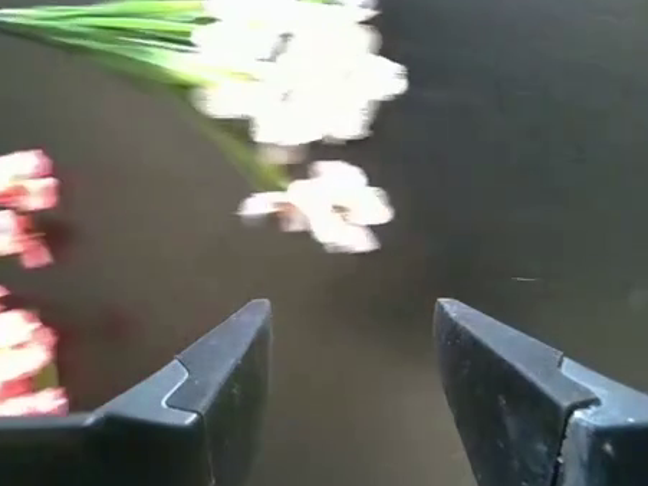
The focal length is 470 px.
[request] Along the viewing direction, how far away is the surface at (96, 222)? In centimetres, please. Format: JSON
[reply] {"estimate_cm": 25}
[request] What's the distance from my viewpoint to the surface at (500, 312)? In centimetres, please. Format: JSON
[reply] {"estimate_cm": 21}
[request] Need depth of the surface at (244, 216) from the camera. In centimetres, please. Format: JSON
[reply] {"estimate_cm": 23}
